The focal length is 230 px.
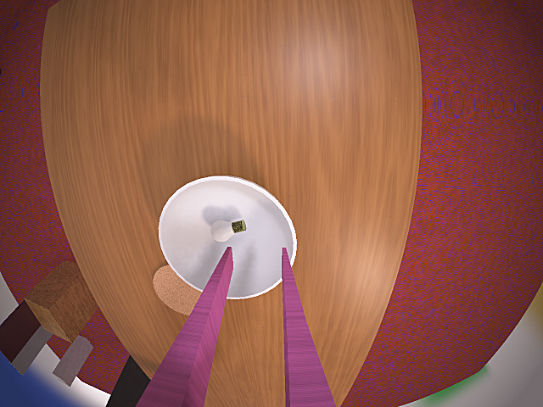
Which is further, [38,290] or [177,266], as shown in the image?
[38,290]

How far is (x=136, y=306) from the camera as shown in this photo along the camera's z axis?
305 millimetres

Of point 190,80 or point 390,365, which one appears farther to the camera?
point 390,365

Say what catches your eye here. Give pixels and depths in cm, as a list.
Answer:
- bowl (248, 247): 25.4 cm
- bulb (226, 229): 22.6 cm
- coaster (175, 291): 28.2 cm

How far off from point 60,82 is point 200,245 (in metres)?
0.298

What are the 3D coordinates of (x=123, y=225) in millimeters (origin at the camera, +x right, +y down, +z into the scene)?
(-190, 28, 253)

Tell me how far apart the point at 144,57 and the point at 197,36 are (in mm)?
62

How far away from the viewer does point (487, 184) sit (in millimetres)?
1177

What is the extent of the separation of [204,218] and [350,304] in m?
0.231

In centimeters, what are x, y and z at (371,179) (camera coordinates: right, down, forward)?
(10.7, -2.6, 23.0)

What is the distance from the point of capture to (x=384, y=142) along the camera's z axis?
0.216 meters

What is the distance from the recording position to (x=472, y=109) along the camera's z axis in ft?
3.303

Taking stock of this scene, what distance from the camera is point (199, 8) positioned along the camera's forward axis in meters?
0.167

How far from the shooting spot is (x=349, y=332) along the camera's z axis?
31.7 centimetres

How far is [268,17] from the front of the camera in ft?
0.569

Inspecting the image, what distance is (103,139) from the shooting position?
0.214 meters

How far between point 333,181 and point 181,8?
24.9 centimetres

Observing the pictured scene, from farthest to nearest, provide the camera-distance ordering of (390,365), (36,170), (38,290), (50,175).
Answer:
(390,365) → (36,170) → (38,290) → (50,175)
